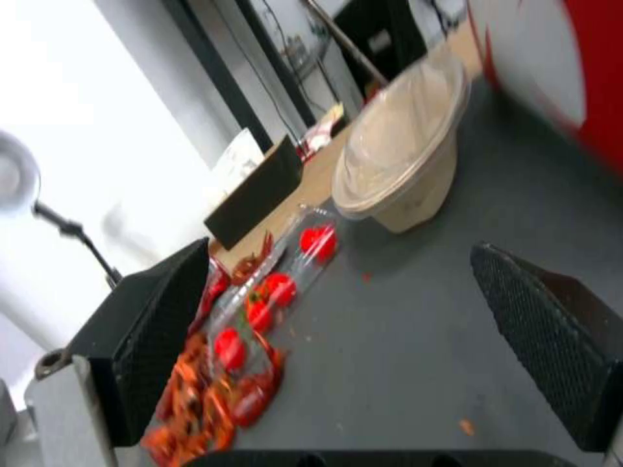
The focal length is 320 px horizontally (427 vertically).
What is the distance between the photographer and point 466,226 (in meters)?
0.263

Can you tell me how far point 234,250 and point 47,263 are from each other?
69.0 centimetres

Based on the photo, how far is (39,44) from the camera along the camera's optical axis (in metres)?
0.702

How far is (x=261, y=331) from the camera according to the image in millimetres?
366

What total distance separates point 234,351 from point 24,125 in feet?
2.710

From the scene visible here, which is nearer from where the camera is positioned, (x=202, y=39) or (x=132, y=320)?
(x=132, y=320)

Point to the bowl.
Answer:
(402, 162)

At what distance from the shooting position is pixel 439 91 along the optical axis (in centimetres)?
31.5

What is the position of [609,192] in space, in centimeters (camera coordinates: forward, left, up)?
(19.5, -18.5, 2.0)

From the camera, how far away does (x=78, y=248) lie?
935 millimetres

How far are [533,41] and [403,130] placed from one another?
0.506 ft

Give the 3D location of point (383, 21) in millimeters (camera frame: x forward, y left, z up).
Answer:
(2301, -516, 1176)

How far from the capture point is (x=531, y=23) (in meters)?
0.192

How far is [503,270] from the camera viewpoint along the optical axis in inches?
4.10

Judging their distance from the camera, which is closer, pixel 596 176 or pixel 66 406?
pixel 66 406

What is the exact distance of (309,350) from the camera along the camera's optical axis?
0.305m

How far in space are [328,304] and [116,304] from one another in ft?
0.862
